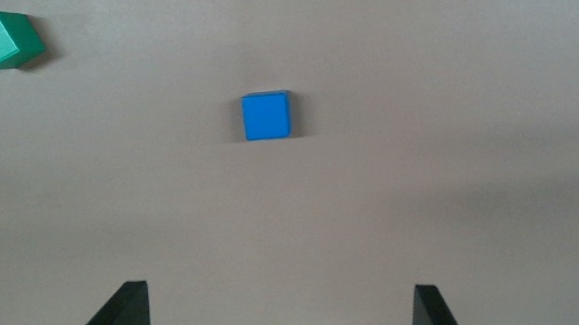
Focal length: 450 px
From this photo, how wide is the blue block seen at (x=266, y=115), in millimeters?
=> Side to side, the width of the blue block seen at (x=266, y=115) is about 54mm.
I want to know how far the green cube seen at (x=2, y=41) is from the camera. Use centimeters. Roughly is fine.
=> The camera is separated from the green cube seen at (x=2, y=41) by 48cm.
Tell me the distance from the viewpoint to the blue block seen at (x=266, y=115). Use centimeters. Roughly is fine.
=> From the lens, the blue block seen at (x=266, y=115) is about 50cm away.
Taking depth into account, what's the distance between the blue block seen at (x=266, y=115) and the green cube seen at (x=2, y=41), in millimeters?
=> distance from the blue block seen at (x=266, y=115) to the green cube seen at (x=2, y=41) is roughly 296mm
